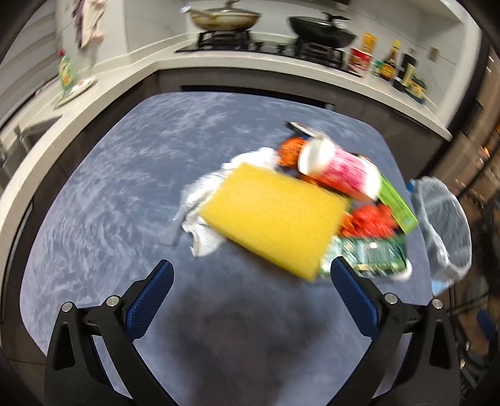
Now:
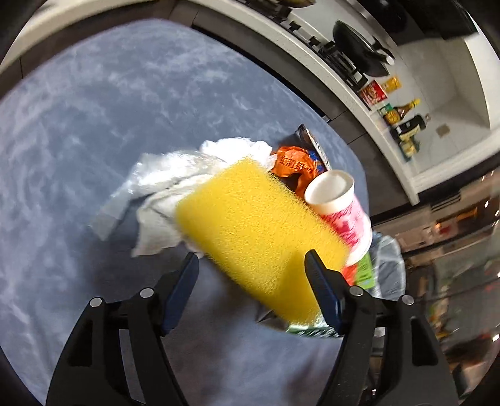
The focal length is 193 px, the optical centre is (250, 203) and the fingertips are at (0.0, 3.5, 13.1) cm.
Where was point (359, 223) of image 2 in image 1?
[350, 172]
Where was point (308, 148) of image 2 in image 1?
[302, 135]
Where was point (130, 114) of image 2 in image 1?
[167, 170]
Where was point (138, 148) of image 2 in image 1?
[180, 187]
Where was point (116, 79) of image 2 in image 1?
[146, 152]
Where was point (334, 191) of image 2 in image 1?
[315, 153]
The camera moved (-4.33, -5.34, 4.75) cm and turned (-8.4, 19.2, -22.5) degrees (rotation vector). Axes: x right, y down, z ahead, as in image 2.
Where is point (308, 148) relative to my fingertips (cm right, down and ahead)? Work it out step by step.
Match in image 1: (302, 135)
Lens distortion: small
Corrected for the turn = (302, 135) rotated by (8.4, -19.2, 22.5) degrees = (266, 120)
Parallax in x = 266 − 308 = -42 px
Pixels from centre = 266 − 250 = 16 px
Depth = (focal length × move right − pixels from centre × move ahead) ÷ parallax = (193 × (-4.33) − 16 × 4.75) ÷ (-42) = (-835.69 − 76) ÷ (-42) = -911.69 ÷ (-42) = 21.7 cm
Right of the camera ≈ 7.0 cm
Down from the camera ≈ -6.5 cm
Offset = (right, down, depth) − fingertips = (7.0, -6.5, 21.7) − (0.0, 3.5, 13.1) = (7.0, -10.0, 8.6) cm
Between the fingers? no
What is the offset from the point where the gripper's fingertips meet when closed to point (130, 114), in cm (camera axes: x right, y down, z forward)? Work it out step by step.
Match in image 1: (167, 170)
Lens distortion: too large to triangulate
Depth by eye ≈ 16.1 cm
Right of the camera ≈ -12.9 cm
Down from the camera ≈ -9.5 cm
Offset = (right, down, depth) − fingertips = (-12.9, -9.5, 16.1) − (0.0, 3.5, 13.1) = (-12.9, -13.0, 3.0) cm
Between the fingers? no
